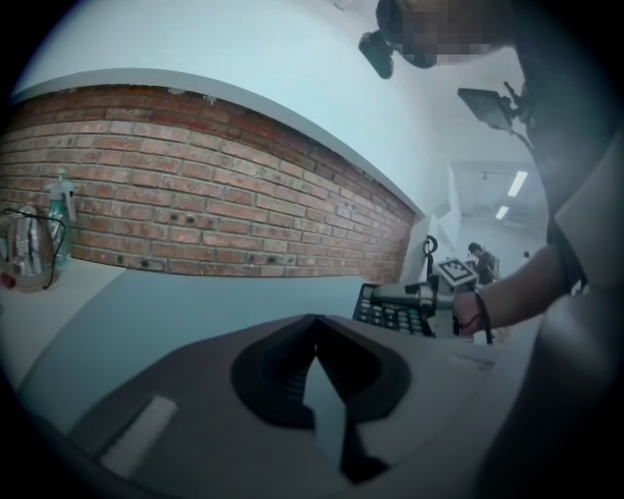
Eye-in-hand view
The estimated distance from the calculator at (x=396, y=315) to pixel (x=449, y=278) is 0.111 meters.
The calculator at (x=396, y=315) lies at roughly 0.219 meters from the camera.
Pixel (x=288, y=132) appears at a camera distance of 0.549 meters.
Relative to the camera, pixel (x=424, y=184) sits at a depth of 1.184 meters.
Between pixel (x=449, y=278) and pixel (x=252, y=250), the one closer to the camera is pixel (x=449, y=278).
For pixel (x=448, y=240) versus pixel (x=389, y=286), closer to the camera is pixel (x=389, y=286).
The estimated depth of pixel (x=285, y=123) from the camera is 0.488 meters.
